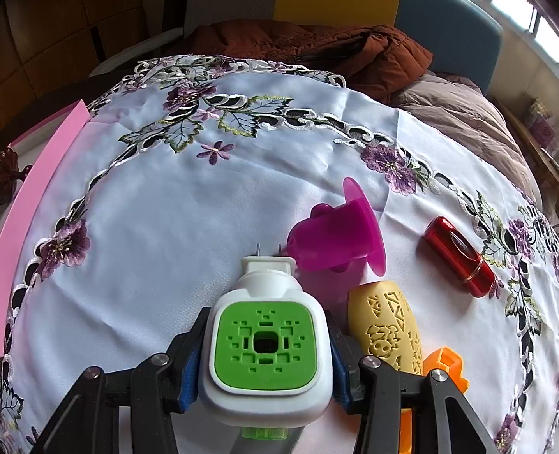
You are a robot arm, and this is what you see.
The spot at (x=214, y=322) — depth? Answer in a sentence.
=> From where the picture was taken, the spot at (x=214, y=322) is about 7.9 centimeters away.
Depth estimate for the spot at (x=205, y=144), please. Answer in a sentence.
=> The camera is separated from the spot at (x=205, y=144) by 17.8 centimeters.
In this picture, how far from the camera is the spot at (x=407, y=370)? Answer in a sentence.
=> The spot at (x=407, y=370) appears at a camera distance of 8.4 centimeters.
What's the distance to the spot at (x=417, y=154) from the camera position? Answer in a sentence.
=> The z-distance from the camera to the spot at (x=417, y=154) is 21.0 centimeters.
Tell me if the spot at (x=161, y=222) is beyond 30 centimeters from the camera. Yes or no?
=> no
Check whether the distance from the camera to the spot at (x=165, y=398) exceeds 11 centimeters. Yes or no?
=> no
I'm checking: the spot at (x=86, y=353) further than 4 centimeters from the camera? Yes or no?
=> yes
